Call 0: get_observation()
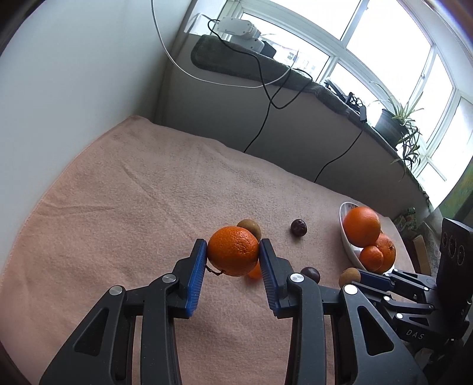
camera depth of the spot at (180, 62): 33.1 cm.
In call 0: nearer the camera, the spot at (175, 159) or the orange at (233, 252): The orange at (233, 252).
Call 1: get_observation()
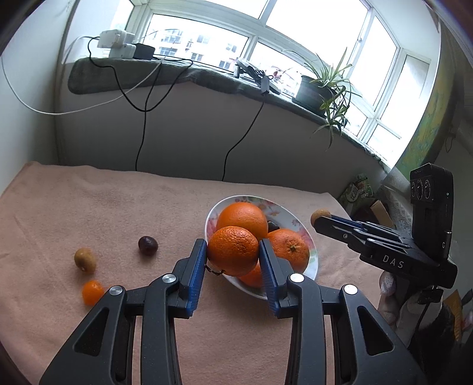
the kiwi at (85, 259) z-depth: 13.8 cm.
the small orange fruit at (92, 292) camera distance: 12.2 cm.
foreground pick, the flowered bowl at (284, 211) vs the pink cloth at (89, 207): The pink cloth.
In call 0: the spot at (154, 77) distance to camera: 30.6 cm.
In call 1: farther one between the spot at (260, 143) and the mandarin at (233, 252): The spot at (260, 143).
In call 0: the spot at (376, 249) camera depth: 19.4 cm.
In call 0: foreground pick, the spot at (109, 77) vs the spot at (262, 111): The spot at (109, 77).
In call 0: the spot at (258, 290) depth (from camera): 16.2 cm.
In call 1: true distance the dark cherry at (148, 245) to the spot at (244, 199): 17.0 cm.
